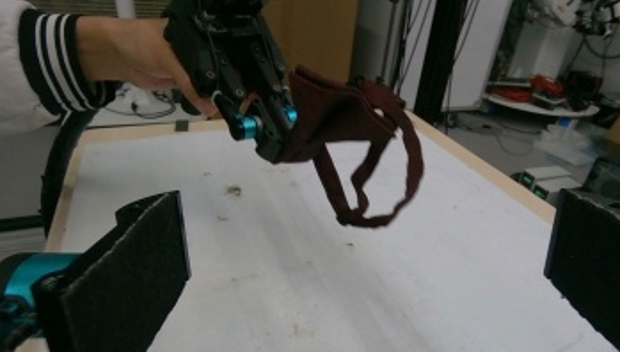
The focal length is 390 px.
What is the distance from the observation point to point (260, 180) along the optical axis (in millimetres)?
485

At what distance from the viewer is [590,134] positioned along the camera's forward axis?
2.560 meters

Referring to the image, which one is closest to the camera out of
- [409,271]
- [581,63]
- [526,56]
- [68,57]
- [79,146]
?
[68,57]

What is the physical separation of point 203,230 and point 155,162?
163 mm

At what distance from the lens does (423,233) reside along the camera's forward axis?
411 mm

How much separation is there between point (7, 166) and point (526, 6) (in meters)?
3.152

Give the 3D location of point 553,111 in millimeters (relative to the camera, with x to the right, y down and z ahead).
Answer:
(1662, -443, 2575)

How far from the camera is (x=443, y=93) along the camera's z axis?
1.460 m

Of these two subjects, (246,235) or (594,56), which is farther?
(594,56)

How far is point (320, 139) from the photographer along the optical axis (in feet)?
0.699

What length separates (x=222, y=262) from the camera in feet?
1.164

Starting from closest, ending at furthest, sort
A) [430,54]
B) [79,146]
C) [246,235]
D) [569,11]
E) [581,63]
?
1. [246,235]
2. [79,146]
3. [430,54]
4. [569,11]
5. [581,63]

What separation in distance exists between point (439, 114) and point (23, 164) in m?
1.924

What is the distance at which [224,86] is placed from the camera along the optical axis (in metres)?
0.270

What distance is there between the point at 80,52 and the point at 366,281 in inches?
12.00

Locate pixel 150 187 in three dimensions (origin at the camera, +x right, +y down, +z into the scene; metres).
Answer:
(-0.185, 0.014, 0.456)

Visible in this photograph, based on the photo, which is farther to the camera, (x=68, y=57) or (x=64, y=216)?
(x=64, y=216)

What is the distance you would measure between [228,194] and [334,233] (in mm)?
137

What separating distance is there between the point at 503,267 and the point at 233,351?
267 millimetres

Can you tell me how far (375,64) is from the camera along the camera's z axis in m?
2.338

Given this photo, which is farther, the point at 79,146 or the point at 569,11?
the point at 569,11

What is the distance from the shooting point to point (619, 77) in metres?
2.819

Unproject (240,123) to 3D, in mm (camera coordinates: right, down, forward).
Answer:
(-46, -35, 263)
